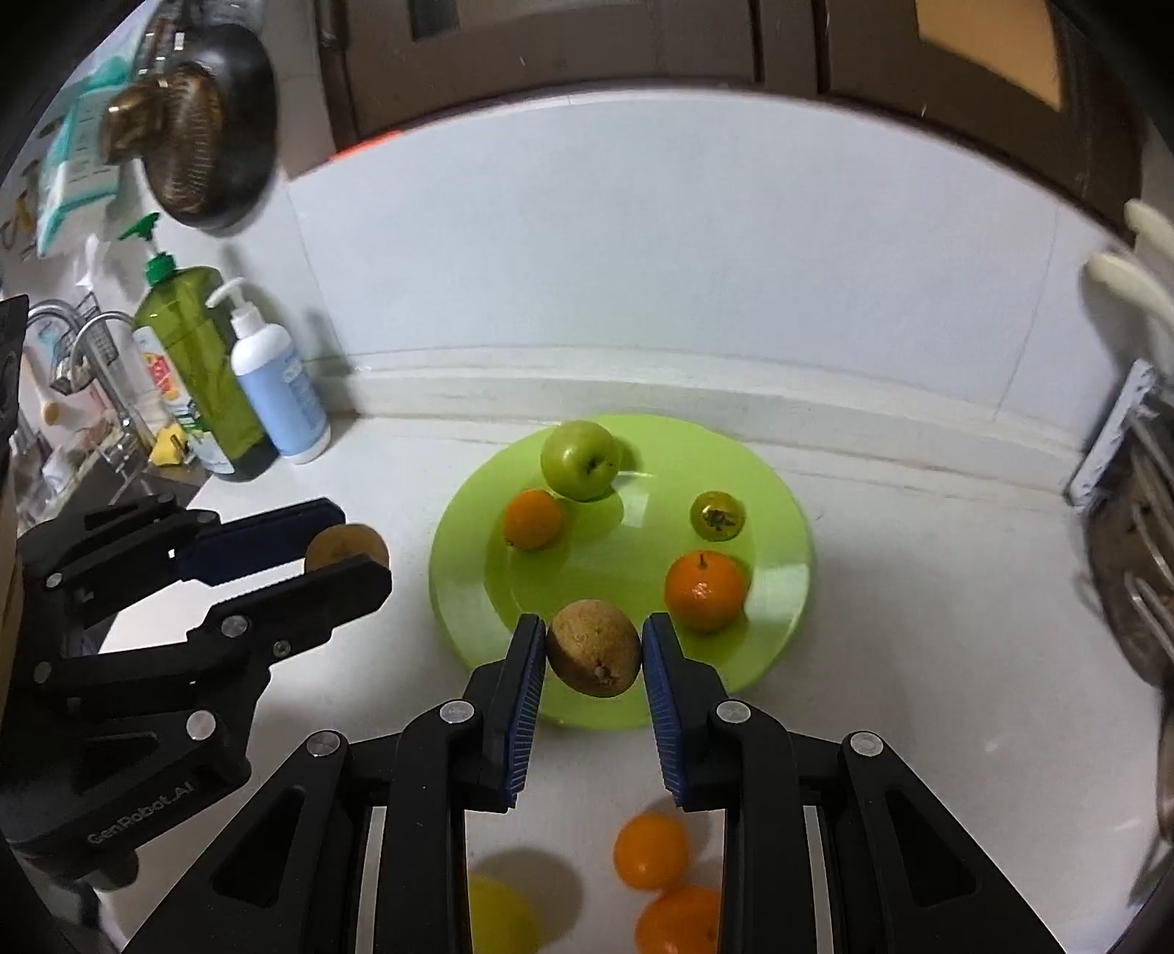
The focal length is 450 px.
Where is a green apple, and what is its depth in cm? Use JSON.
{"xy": [580, 452], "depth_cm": 26.9}
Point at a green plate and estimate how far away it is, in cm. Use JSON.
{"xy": [617, 548], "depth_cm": 27.0}
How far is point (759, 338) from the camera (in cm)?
28.7
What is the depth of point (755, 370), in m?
0.30
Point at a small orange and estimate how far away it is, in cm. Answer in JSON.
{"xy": [650, 856], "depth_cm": 13.6}
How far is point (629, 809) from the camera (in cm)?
17.2
